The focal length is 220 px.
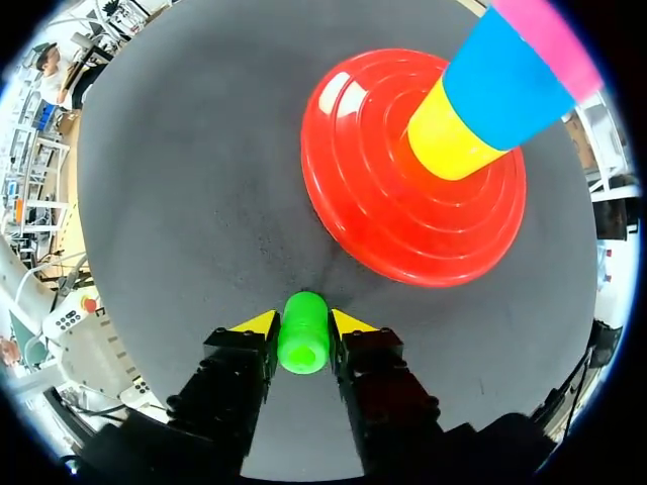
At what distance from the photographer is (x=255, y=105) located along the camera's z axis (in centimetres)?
13.4

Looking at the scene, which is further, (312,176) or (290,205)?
(290,205)

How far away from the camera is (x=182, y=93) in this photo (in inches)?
5.65

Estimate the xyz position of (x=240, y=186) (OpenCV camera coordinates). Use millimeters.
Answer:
(-48, -33, 135)

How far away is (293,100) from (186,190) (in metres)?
0.103

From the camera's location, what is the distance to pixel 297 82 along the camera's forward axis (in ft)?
0.425

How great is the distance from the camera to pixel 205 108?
0.457 ft

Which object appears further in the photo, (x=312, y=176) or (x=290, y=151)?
(x=290, y=151)

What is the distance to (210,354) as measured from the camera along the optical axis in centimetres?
6.6

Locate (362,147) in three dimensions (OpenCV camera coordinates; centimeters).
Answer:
(2.6, -4.6, 10.1)

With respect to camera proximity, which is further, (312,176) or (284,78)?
(284,78)

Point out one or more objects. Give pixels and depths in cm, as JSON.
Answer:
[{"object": "small green plastic cylinder", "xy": [303, 349], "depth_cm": 7.4}]

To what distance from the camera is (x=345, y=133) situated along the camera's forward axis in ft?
0.337

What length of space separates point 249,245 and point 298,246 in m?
0.033

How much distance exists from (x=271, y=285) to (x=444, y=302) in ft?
0.378

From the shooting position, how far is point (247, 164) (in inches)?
5.27

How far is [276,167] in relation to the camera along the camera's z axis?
0.131 metres

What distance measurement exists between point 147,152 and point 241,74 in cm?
11.4
